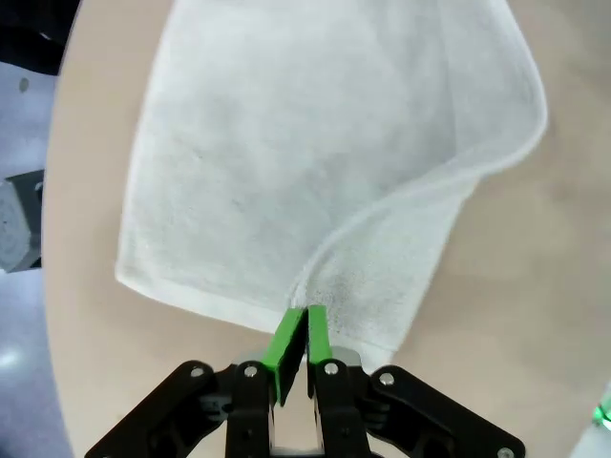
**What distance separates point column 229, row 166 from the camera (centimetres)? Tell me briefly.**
The depth is 23.9 centimetres.

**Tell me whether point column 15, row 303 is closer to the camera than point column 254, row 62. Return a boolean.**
False

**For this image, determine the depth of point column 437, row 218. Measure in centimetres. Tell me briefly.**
That's 22.4 centimetres.

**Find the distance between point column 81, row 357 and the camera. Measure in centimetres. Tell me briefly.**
28.3 centimetres or so.

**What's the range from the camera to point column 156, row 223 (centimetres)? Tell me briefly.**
It's 25.2 centimetres away.

